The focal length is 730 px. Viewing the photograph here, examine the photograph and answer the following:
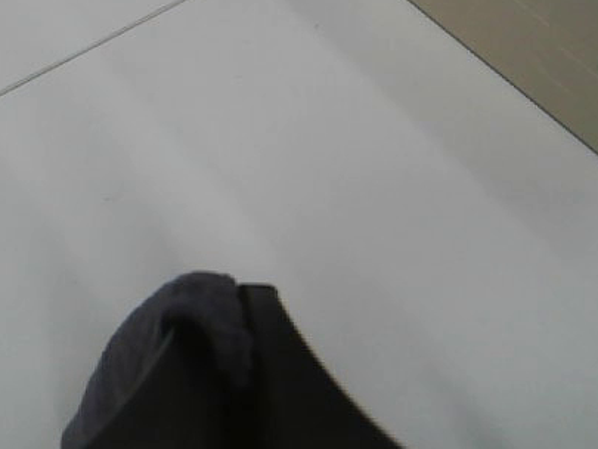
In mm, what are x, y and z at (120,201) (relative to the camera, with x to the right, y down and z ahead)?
(-129, -16, 519)

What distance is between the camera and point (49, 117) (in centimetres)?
54.1

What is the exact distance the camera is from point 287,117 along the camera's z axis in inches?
22.23

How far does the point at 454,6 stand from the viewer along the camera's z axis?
58.5 centimetres

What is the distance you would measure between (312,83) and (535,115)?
6.91 inches

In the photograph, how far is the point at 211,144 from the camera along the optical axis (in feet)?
1.796

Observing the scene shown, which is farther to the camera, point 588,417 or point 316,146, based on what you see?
point 316,146

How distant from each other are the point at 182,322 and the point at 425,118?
0.498m

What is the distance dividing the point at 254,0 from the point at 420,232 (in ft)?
0.794

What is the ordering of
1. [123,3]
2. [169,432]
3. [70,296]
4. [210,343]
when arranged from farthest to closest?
[123,3] > [70,296] > [210,343] > [169,432]

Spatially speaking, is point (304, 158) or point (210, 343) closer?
point (210, 343)

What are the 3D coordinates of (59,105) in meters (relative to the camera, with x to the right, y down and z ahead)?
(-0.185, -0.091, 0.546)

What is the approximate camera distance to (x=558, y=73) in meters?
0.548

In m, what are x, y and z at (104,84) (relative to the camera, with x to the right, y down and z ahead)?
(-0.154, -0.110, 0.558)

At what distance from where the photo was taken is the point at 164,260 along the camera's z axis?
506mm

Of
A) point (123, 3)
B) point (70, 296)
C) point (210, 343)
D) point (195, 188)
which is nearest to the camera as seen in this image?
point (210, 343)

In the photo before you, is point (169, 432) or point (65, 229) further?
point (65, 229)

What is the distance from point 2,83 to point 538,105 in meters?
0.423

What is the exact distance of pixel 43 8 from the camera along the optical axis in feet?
1.907

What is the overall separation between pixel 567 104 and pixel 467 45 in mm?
93

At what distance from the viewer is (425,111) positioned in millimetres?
581

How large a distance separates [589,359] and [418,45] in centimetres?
26.9

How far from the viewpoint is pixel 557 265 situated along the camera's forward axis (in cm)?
53.9
